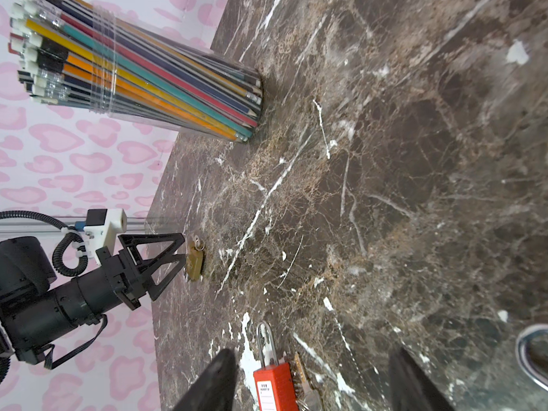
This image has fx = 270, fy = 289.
**how much further forward from the gripper tips to the key seen at <308, 389>
Answer in millimeters.**
81

**What left-right shift would put the TCP in line with the red padlock seen at <275, 393>? Answer in millimeters.**
left by 29

**Up or down in my own frame, to aim at the key seen at <308, 389>?**
down

**Along the tool's pointing axis, how far past the tip is the red padlock seen at <275, 393>? Answer in millimeters.**
83

